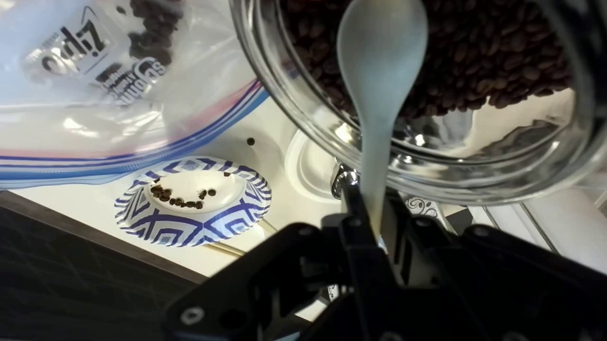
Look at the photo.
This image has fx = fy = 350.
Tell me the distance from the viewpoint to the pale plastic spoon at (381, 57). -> 14.1 cm
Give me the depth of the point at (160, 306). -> 312.7 cm
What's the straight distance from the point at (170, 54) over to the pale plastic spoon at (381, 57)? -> 17.1 cm
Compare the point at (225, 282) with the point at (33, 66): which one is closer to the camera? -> the point at (225, 282)
